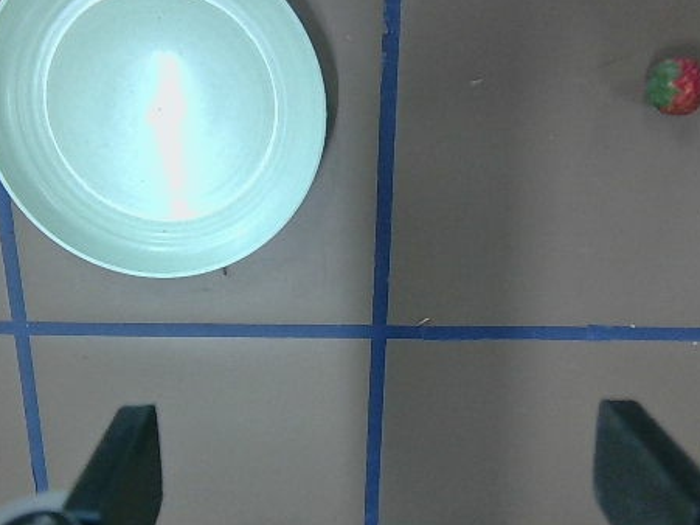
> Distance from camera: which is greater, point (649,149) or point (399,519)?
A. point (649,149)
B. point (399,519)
B
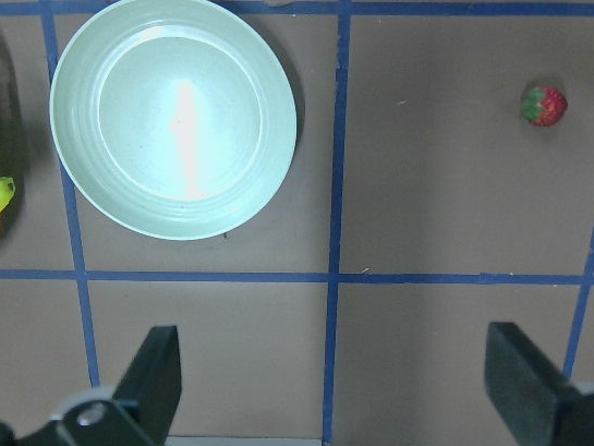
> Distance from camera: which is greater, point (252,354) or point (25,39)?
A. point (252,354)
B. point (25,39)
A
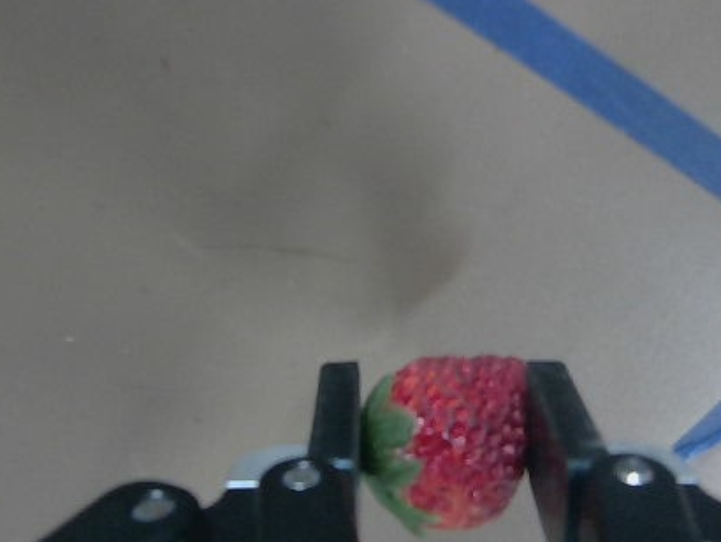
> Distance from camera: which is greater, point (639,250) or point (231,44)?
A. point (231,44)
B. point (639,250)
B
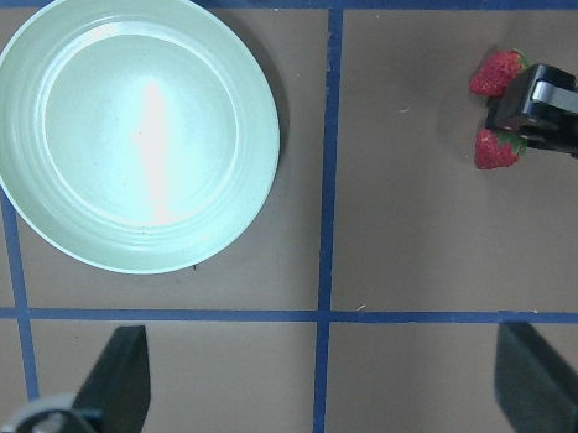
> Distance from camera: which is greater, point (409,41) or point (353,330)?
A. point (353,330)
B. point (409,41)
A
